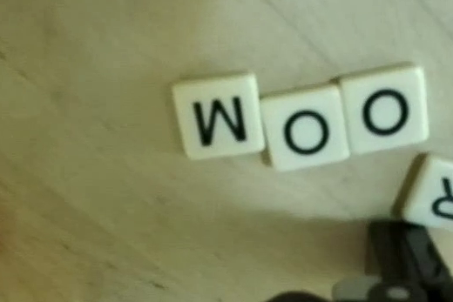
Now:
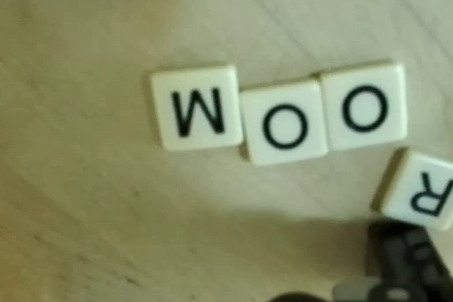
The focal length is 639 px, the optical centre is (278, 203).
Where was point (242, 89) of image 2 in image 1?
[263, 96]
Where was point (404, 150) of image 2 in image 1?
[425, 155]
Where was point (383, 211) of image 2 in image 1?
[405, 214]
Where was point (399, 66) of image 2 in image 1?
[419, 69]
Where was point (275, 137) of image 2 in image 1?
[297, 143]
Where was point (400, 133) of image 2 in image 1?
[421, 135]
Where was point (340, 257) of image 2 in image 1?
[364, 258]
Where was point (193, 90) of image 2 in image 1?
[215, 100]
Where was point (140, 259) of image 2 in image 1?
[167, 265]
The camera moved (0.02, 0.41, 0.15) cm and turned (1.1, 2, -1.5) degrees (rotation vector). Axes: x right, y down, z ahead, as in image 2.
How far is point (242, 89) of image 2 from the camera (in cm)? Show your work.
Match in image 1: (263, 96)
Lens distortion: small
Without the rotation = (263, 96) rotated by (-1.1, -2, 1.5) degrees = (243, 108)
Shift in y = 108 - 89 = 19 px
Pixels from centre = 108 - 203 = -95 px
Depth = (focal length * move down - pixels from centre * move ahead) / shift = (639 * 0.41 - (-95) * 0.15) / 19 = (261.99 - (-14.25)) / 19 = 276.24 / 19 = 14.5 cm
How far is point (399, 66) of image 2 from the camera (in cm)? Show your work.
Match in image 1: (419, 69)
Lens distortion: small
Without the rotation = (419, 69) rotated by (-1.1, -2, 1.5) degrees = (399, 86)
Shift in y = 86 - 66 = 20 px
Pixels from centre = 86 - 203 = -117 px
Depth = (focal length * move down - pixels from centre * move ahead) / shift = (639 * 0.41 - (-117) * 0.15) / 20 = (261.99 - (-17.55)) / 20 = 279.54 / 20 = 14.0 cm
